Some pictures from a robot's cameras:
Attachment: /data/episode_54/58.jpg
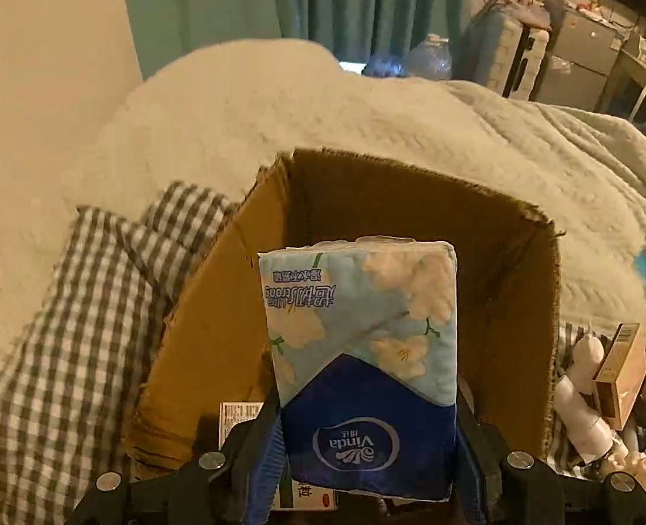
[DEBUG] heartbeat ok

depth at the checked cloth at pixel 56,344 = 0.249 m
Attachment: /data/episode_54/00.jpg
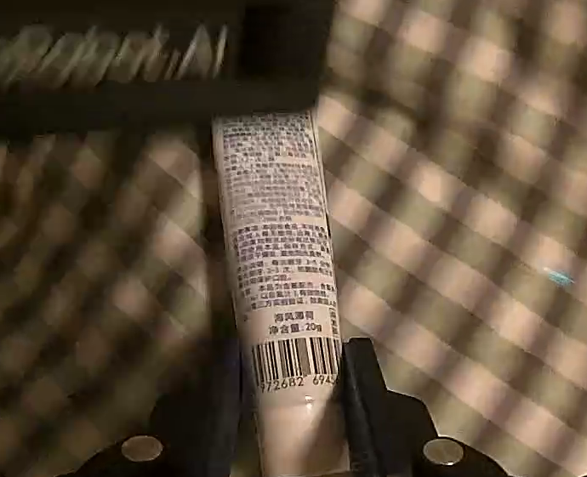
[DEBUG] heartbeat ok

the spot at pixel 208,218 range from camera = 0.136 m
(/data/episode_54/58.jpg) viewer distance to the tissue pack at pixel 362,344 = 0.085 m
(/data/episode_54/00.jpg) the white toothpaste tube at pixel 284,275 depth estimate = 0.115 m
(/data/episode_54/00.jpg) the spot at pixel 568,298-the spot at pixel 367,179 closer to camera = The spot at pixel 568,298
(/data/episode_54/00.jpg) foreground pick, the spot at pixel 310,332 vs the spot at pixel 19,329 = The spot at pixel 310,332
